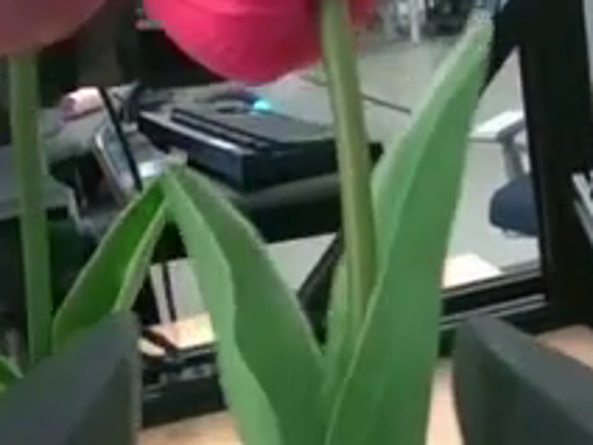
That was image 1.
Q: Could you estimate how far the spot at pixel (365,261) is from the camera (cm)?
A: It's about 13 centimeters away.
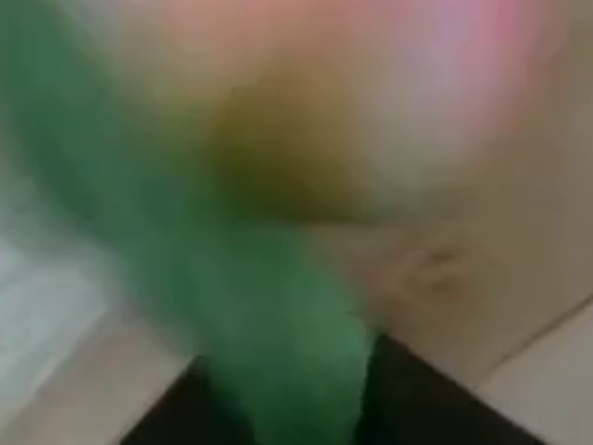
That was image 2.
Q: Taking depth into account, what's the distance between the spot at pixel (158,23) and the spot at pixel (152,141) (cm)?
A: Just about 1 centimeter.
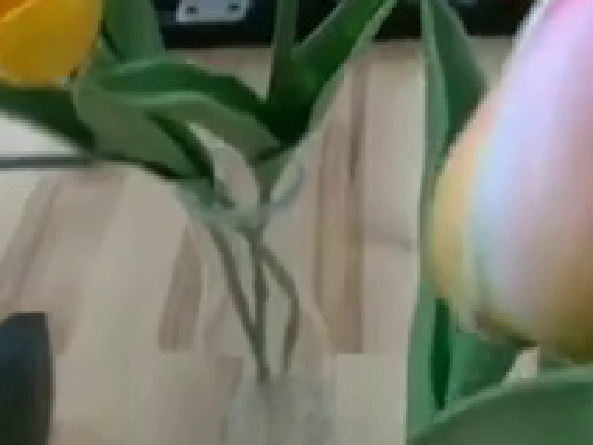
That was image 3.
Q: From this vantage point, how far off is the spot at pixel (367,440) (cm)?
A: 40 centimeters, roughly.
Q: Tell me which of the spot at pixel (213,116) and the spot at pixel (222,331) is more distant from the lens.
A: The spot at pixel (222,331) is the farther one.
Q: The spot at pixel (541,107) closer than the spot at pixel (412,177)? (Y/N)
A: Y.
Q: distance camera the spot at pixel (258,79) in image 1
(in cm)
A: About 14 centimeters from the camera.
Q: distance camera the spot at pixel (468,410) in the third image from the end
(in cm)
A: Its depth is about 10 centimeters.
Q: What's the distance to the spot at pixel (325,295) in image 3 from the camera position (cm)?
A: Depth: 46 centimeters.
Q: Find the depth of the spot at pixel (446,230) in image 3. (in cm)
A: Around 8 centimeters.
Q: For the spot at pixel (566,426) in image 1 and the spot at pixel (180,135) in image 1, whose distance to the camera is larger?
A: I'd go with the spot at pixel (180,135) in image 1.
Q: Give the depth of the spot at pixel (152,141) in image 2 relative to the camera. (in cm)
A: It's 9 centimeters away.
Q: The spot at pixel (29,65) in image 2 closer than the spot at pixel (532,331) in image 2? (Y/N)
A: Y.
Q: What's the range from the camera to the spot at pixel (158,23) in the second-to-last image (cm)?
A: I'd say 8 centimeters.
